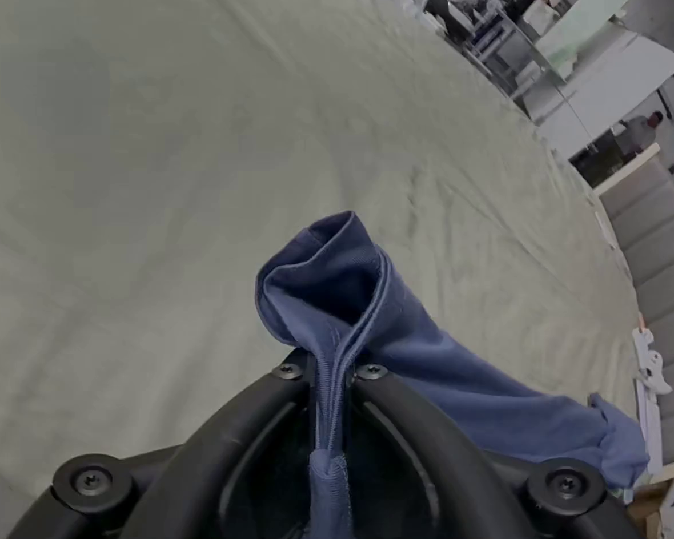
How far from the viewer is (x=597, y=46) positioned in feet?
7.727

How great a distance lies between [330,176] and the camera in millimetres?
255

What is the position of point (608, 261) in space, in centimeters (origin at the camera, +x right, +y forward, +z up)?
(81.3, 76.1, -1.7)

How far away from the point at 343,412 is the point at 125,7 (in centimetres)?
37.4

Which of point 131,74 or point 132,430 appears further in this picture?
point 131,74

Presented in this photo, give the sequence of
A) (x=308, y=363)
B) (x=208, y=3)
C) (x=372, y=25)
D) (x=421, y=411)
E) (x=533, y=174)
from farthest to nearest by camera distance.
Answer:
(x=533, y=174) > (x=372, y=25) > (x=208, y=3) > (x=308, y=363) > (x=421, y=411)

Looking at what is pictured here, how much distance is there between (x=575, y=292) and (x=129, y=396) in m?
0.625

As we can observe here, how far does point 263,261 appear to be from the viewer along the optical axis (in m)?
0.195

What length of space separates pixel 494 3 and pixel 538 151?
383.1 centimetres

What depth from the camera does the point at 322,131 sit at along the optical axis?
10.76 inches

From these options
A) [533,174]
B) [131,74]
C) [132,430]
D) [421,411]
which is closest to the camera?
[421,411]

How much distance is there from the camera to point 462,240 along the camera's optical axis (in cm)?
32.8

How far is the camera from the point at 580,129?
2.313 m

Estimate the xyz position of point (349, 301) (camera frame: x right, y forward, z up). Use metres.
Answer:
(0.005, 0.134, -0.013)

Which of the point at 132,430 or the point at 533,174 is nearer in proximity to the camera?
the point at 132,430

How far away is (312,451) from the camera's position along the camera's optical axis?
3.40 inches

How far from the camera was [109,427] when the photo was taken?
0.118 m

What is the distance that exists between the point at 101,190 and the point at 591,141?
128.74 inches

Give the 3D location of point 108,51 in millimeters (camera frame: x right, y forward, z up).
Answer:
(-187, 177, 167)

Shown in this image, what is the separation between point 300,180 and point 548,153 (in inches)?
37.99

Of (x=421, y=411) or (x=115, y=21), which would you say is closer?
(x=421, y=411)

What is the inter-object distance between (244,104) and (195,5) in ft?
0.566

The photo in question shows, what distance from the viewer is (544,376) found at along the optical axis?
1.059 feet
